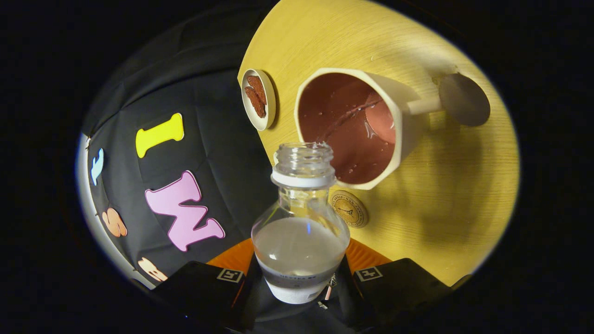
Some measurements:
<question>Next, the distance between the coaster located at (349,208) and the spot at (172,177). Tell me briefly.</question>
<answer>Straight line: 69.3 cm.</answer>
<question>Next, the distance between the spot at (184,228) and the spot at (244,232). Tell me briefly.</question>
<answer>Straight line: 29.1 cm.</answer>
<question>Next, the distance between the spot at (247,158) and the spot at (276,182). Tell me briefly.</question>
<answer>Straight line: 59.9 cm.</answer>
